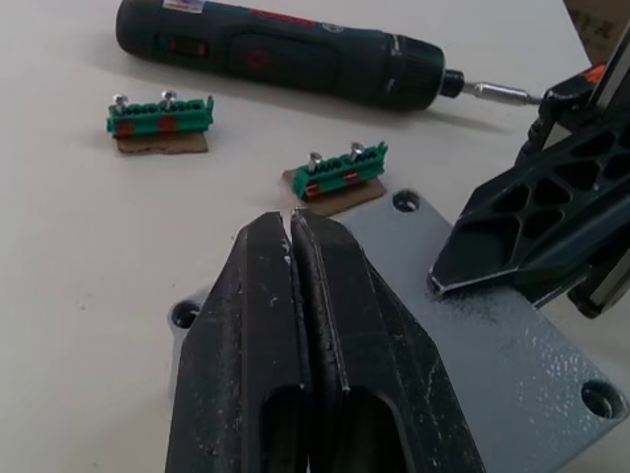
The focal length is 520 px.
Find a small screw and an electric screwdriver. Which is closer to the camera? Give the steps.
Small screw: pixel (168, 95), depth ≈ 23.0 cm
Electric screwdriver: pixel (391, 72), depth ≈ 26.4 cm
Comparison: 23.0 < 26.4
Answer: small screw
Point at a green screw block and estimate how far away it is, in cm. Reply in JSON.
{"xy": [338, 173], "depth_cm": 22.8}
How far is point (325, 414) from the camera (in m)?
0.06
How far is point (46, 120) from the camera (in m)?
0.24
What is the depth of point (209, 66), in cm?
26.7
